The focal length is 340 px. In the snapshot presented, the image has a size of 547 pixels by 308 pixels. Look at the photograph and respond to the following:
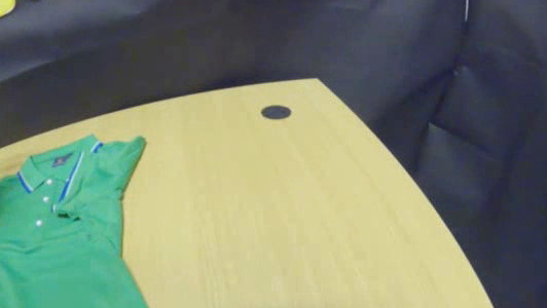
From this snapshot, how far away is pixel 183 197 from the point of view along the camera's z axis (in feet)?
1.358

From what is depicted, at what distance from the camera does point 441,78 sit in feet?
2.482

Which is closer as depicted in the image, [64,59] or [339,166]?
[339,166]

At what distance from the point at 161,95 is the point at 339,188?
1.491 ft

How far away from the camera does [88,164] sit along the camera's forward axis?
1.601 feet

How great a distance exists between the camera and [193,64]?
0.657m

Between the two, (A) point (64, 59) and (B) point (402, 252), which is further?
(A) point (64, 59)

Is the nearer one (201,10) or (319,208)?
(319,208)

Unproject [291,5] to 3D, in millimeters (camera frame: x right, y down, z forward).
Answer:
(52, -349, 613)

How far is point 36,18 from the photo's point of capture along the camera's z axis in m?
0.469

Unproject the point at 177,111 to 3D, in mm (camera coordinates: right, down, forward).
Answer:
(-185, -103, 639)

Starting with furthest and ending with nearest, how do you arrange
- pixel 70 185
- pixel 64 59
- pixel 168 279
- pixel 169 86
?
pixel 169 86 → pixel 64 59 → pixel 70 185 → pixel 168 279

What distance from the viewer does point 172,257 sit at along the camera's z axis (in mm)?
326

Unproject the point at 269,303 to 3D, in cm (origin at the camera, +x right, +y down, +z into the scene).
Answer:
(0.1, 15.6, 27.8)

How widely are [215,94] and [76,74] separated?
295 mm

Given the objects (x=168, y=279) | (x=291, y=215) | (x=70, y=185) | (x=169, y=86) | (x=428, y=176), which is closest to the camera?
(x=168, y=279)

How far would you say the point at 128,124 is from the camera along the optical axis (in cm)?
60.9

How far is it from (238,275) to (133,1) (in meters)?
0.565

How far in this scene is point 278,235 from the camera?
35.3 cm

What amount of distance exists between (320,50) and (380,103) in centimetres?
21.3

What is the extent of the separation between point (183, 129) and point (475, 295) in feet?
1.714

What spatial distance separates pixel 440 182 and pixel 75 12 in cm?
96.8

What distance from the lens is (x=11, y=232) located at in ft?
1.177
